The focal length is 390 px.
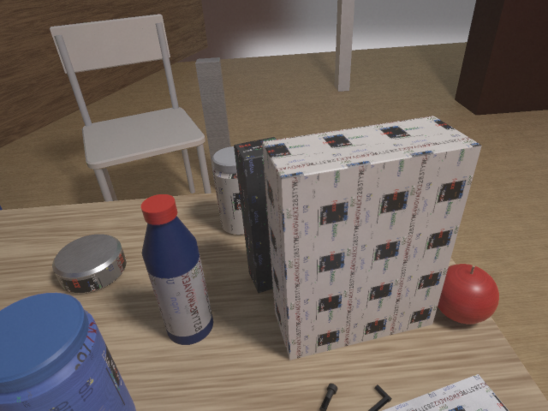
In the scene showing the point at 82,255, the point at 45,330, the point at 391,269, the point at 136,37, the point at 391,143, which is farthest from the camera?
the point at 136,37

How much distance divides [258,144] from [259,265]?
0.144 meters

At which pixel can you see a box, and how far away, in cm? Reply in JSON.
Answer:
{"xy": [363, 229], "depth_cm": 32.1}

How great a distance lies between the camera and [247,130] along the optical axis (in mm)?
2678

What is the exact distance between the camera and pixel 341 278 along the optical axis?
0.347m

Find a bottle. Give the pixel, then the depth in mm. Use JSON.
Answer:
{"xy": [175, 272], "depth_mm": 360}

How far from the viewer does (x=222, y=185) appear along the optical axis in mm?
523

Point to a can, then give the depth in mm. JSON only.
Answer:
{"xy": [89, 263], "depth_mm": 485}

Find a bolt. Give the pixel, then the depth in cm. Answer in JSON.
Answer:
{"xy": [329, 396], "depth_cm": 35.6}

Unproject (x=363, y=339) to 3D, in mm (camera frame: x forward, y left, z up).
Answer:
(408, -95, -142)

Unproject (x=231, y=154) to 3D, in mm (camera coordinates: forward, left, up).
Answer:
(527, 58, 70)

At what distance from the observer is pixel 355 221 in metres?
0.314

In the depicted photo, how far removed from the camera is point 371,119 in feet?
8.952

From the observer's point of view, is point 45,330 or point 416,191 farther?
point 416,191

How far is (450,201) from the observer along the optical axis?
32.8 centimetres

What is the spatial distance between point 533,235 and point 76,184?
7.488 ft

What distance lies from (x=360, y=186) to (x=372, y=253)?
0.074 metres

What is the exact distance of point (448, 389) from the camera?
0.354 meters

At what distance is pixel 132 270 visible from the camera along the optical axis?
0.522 meters

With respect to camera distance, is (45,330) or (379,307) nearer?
(45,330)

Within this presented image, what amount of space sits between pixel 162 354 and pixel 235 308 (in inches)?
3.69
